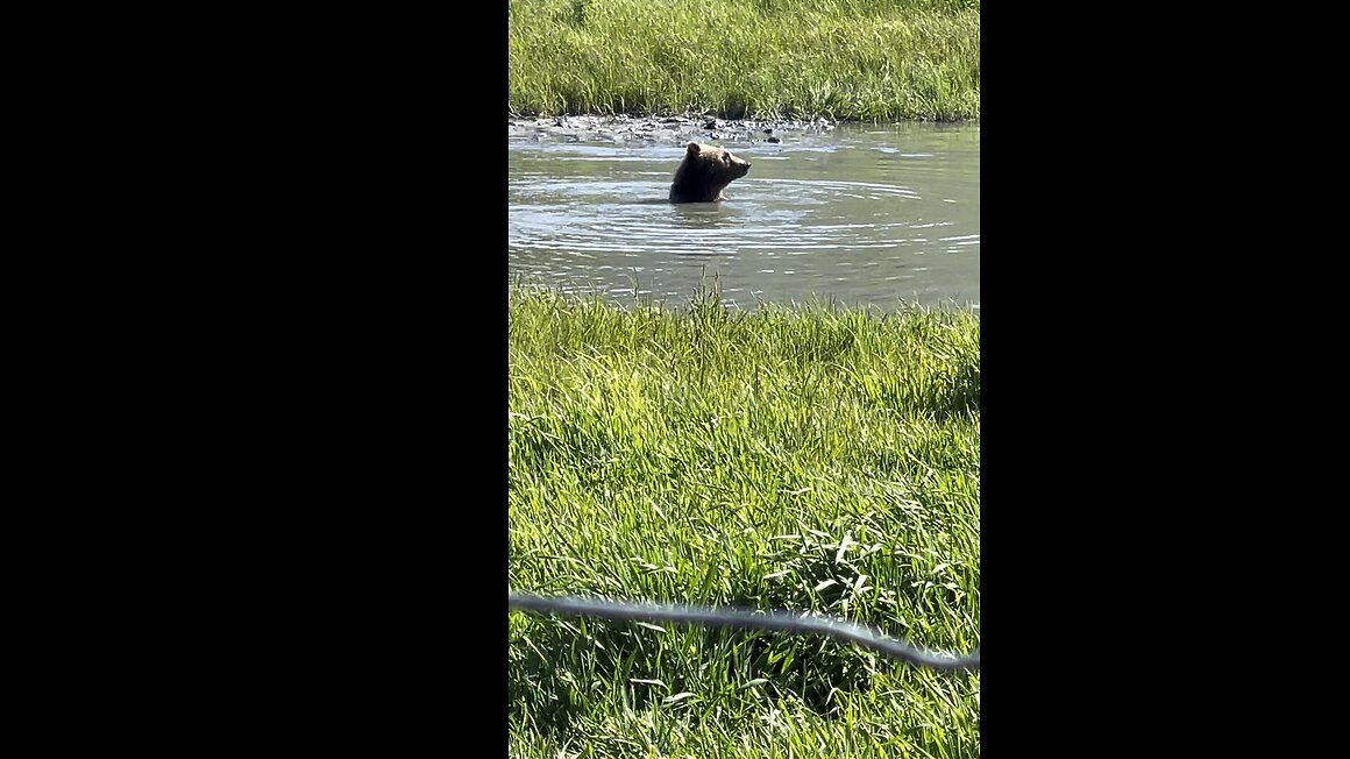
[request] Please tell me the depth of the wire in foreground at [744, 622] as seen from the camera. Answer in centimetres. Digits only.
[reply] 198.2
